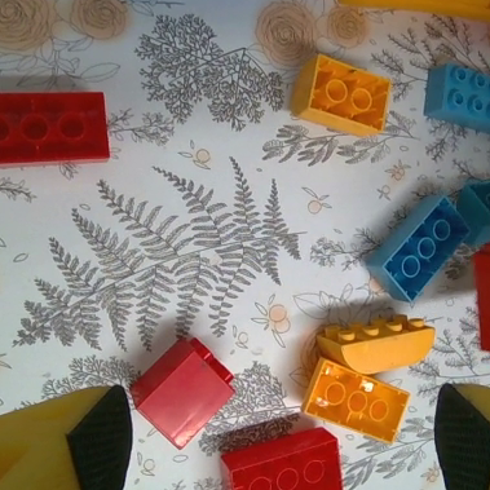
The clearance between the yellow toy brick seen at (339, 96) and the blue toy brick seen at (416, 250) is 55 millimeters.
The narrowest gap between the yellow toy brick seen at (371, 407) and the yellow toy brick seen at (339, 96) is 127 millimeters.
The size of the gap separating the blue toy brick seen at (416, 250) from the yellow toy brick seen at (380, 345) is 8 millimeters.
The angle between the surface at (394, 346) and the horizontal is 1°.
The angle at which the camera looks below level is 72°.
